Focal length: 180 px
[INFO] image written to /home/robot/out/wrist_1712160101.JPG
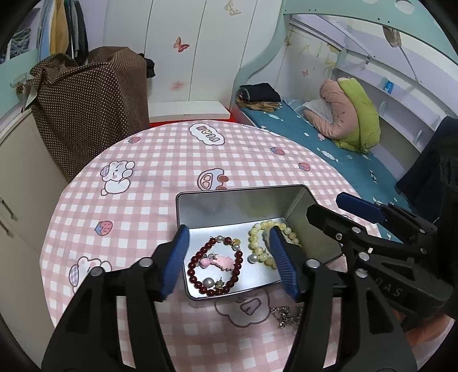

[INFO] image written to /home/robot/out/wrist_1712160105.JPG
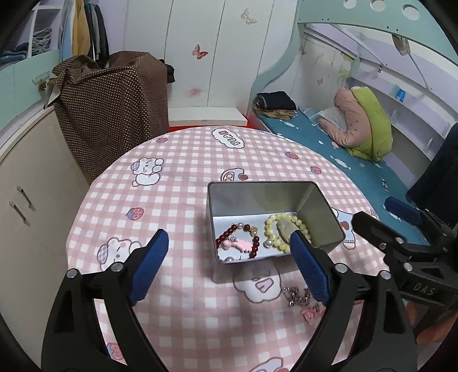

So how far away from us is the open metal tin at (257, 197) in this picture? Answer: about 22.2 centimeters
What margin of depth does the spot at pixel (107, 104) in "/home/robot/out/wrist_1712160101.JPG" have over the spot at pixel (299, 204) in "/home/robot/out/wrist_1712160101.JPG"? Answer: about 30.0 centimeters
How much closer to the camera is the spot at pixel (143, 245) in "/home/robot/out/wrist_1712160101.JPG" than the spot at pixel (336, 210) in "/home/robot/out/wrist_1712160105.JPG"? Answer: 10.5 centimeters
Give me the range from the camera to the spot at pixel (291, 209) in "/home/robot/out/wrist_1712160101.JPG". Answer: about 21.7 centimeters
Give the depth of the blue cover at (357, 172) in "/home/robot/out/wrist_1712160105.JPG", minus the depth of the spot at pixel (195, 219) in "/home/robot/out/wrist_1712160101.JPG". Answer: 78.5 centimeters
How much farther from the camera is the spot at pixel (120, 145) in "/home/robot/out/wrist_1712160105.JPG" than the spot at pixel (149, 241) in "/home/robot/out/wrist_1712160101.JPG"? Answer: 49.4 centimeters
